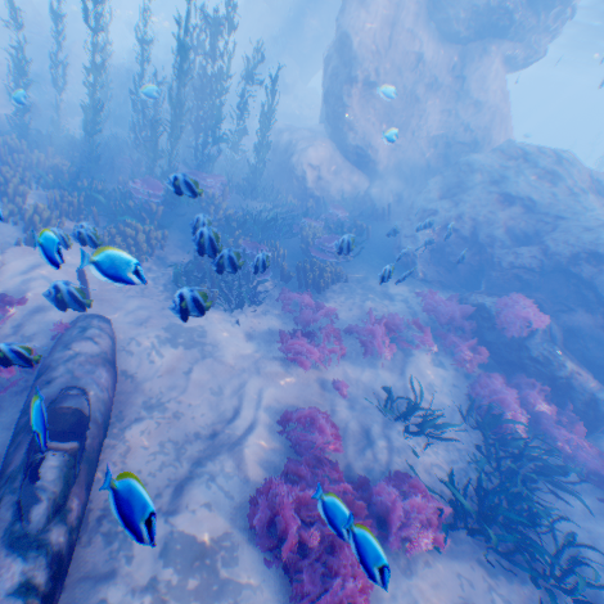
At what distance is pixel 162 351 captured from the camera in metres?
9.07

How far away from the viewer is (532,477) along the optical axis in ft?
29.5

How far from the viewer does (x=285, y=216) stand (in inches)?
630

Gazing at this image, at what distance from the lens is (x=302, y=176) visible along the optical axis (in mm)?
16838

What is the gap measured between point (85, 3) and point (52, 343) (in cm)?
972

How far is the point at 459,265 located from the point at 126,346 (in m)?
10.9

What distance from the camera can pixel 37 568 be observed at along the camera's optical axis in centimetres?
422

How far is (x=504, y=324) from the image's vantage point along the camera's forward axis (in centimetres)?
1132

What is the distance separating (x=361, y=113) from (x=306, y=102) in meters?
15.9

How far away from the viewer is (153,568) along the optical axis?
5.21 meters

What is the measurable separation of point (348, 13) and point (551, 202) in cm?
1064

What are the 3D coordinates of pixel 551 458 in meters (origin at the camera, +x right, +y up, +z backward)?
(5.69, -3.54, -10.06)

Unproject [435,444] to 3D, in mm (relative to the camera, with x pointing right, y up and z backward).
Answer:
(2850, -3054, -9328)

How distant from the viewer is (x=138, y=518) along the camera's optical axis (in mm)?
2388

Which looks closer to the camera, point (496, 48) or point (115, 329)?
point (115, 329)

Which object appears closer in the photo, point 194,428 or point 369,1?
point 194,428

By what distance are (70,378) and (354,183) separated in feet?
45.4

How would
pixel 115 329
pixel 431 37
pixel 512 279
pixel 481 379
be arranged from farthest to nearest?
pixel 431 37
pixel 512 279
pixel 481 379
pixel 115 329

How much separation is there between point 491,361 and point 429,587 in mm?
6737

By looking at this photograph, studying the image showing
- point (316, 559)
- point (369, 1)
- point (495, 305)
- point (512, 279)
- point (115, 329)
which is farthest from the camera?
point (369, 1)

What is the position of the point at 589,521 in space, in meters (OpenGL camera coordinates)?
(5.73, -4.37, -8.94)

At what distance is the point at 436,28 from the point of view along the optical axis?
1740 centimetres

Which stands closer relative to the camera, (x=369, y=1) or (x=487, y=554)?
(x=487, y=554)
